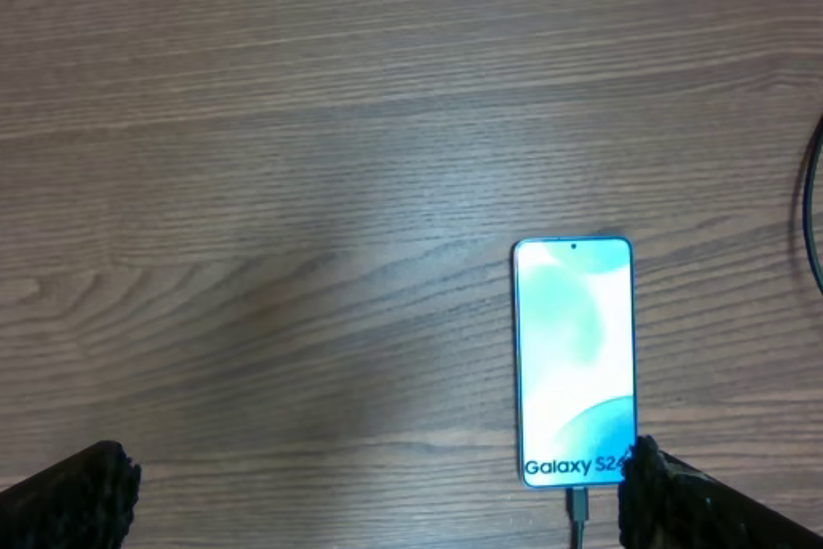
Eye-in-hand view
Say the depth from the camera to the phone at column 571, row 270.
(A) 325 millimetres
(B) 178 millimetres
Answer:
(A) 325 millimetres
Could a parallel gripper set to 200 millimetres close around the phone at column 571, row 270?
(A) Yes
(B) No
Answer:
(A) Yes
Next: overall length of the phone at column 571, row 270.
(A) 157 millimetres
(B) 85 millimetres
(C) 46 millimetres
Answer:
(A) 157 millimetres
